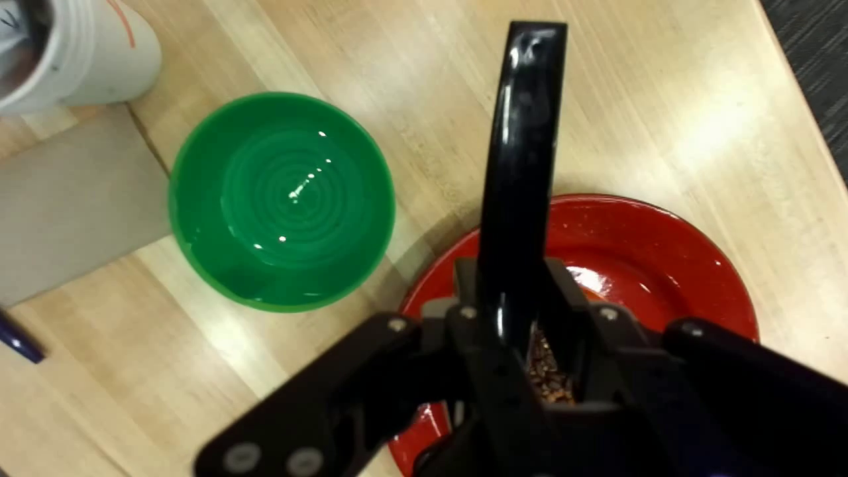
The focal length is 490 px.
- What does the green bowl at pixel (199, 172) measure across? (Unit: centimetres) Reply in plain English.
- To fit around the green bowl at pixel (199, 172), the fingers should spread 11.9 centimetres.
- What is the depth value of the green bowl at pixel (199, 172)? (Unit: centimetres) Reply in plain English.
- In this image, the depth of the green bowl at pixel (199, 172) is roughly 27.0 centimetres.
